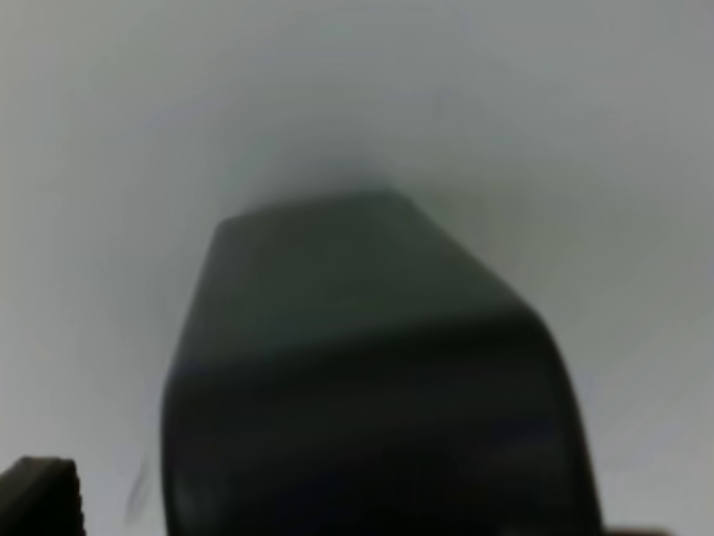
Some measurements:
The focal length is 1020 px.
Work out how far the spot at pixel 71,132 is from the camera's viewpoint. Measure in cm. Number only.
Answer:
15.9
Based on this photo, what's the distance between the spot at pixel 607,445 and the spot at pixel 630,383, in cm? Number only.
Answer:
1.2
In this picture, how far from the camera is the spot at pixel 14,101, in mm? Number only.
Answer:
157
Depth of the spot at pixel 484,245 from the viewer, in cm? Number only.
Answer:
16.9
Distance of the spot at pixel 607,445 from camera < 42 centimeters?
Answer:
yes
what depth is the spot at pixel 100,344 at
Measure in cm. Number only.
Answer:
16.6
